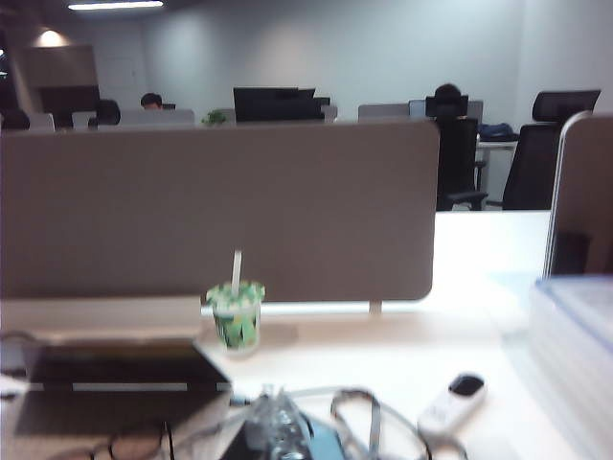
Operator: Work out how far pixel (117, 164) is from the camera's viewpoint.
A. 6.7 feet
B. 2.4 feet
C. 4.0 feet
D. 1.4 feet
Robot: B.
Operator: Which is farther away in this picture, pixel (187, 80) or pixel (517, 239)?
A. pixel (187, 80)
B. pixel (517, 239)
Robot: A.
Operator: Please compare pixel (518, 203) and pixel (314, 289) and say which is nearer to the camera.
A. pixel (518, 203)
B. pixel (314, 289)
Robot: B.
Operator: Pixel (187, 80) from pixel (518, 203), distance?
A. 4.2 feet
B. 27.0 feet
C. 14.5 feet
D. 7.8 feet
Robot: C.
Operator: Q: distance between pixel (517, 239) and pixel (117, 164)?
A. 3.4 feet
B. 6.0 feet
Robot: A.
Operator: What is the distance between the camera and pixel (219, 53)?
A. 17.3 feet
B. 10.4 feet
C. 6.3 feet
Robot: A.
